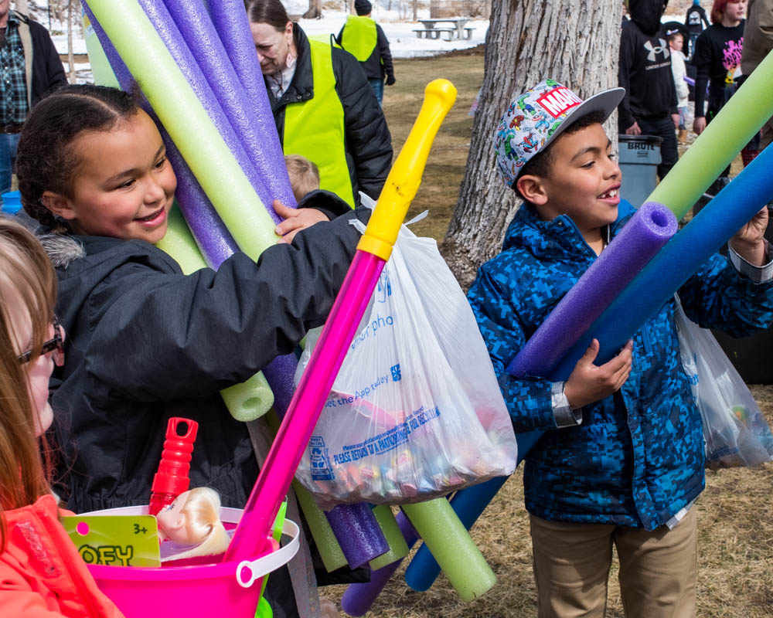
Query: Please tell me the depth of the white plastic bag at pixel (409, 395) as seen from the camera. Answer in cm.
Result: 204.1 cm
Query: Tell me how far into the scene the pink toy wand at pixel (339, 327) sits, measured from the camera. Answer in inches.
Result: 70.7 in
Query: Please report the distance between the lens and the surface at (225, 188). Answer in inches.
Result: 79.4 in
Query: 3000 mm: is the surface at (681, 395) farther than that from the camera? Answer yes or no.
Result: no
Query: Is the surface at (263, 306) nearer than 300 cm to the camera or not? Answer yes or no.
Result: yes
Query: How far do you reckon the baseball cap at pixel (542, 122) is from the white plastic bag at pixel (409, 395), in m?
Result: 0.642 m
